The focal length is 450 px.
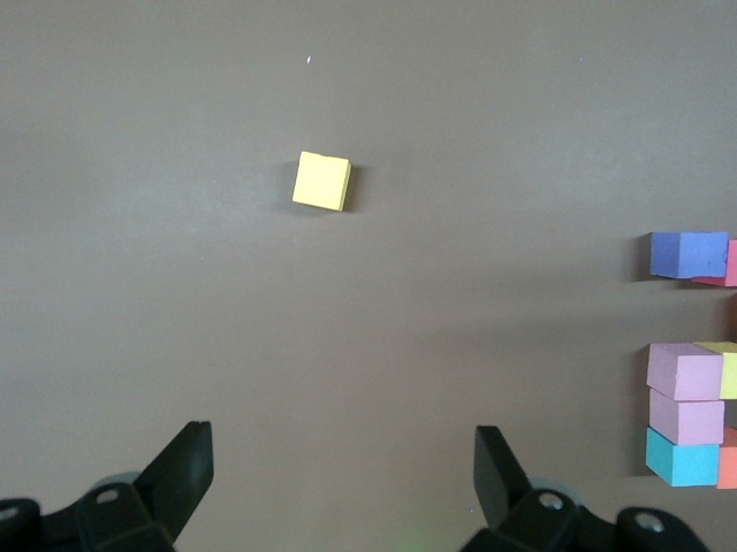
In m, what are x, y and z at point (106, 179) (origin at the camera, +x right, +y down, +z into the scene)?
(-0.366, -0.139, 0.610)

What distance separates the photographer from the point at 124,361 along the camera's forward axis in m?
0.64

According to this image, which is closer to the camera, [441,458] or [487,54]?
[487,54]

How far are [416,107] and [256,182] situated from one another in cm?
23.9

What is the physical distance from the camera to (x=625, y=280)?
0.62 metres

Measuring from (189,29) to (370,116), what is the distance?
0.27 metres

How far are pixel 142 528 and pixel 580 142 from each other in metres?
0.66

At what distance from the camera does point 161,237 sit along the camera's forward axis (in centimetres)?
62.0

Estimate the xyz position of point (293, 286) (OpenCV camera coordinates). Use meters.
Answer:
(-0.111, 0.009, 0.628)

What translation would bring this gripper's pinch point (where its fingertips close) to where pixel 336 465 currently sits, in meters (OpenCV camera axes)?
(-0.042, 0.211, 0.495)

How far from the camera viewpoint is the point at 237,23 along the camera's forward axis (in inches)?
23.04

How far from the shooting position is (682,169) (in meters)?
0.60

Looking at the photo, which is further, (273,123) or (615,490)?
(615,490)

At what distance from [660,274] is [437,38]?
1.426 feet

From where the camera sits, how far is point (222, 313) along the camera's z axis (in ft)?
2.08

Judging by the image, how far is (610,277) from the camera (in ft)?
2.05

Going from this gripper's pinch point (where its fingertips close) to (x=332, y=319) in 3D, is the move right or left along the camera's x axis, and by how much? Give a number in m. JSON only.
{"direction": "left", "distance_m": 0.046}

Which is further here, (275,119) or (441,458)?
(441,458)

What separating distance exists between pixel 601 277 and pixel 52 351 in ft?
2.60

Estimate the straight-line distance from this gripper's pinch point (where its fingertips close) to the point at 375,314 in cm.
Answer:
46.8

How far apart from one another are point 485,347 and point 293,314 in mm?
278

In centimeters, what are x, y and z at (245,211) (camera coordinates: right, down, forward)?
(-17.4, -9.6, 61.5)

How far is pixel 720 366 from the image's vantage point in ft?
1.89

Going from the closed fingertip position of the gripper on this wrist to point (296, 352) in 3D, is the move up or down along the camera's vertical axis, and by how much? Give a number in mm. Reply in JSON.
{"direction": "down", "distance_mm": 40}

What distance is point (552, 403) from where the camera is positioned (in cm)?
64.6
